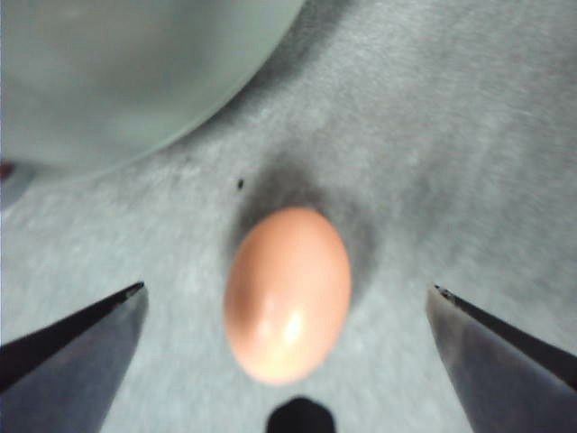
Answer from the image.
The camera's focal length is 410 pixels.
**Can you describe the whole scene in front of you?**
A brown egg lies on a grey surface, between the two fingers of my gripper. Part of a smooth, pale greenish container, possibly a bowl, is next to it and runs out of view. The picture is a little blurry, with soft shadows and bright patches of light on the surface.

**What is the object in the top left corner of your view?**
A pale green rounded container, probably a bowl

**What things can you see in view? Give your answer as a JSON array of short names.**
["brown egg", "pale green rounded container", "grey surface", "dark speck", "gripper fingers", "small black rounded object", "dark reddish object at the left edge"]

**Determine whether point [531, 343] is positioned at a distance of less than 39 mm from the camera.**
no

